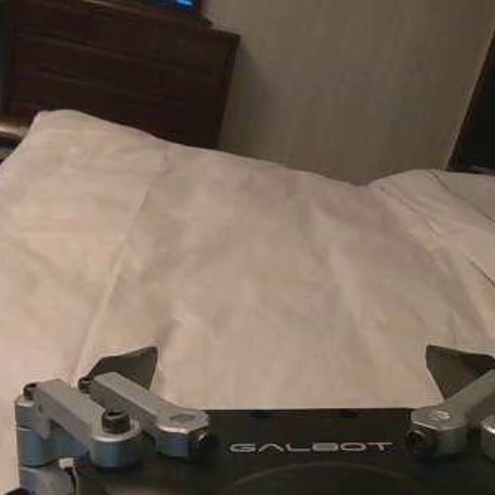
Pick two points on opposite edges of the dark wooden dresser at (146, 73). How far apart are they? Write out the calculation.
Real size: about 111.1 cm
Edges: (10, 48), (227, 88)
Apparent size = sqrt((227 - 10)^2 + (88 - 48)^2) = 221 px
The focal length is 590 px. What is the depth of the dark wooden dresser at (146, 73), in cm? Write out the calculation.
Depth = focal length * real size / apparent size = 590 * 111.1 / 221 = 296.6 cm
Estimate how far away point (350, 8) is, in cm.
352.5
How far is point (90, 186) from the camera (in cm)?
119.6
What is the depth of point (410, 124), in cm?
381.2
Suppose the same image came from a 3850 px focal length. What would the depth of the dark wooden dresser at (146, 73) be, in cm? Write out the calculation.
Depth = focal length * real size / apparent size = 3850 * 111.1 / 221 = 1935.5 cm
